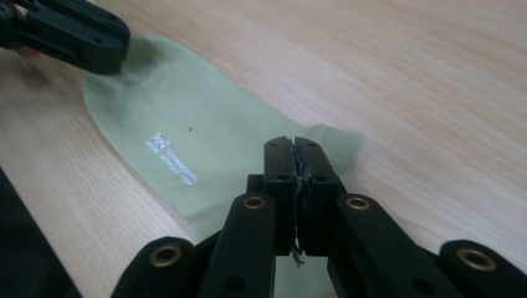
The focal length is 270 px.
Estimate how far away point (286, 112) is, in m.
0.160
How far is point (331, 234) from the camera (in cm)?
7.6
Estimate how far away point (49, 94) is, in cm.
18.6
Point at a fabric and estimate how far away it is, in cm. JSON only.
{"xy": [187, 127], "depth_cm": 16.1}
